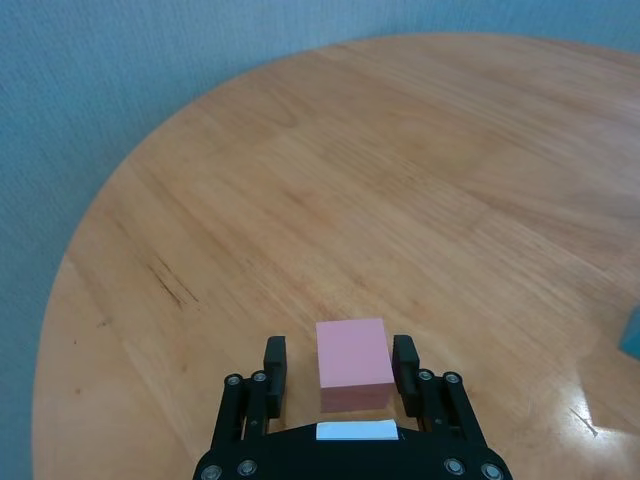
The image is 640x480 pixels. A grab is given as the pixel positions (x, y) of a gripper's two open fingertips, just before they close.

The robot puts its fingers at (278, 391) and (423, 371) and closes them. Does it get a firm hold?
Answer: Yes

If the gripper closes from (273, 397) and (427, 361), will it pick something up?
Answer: Yes

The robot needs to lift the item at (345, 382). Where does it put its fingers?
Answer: [[295, 376], [405, 370]]

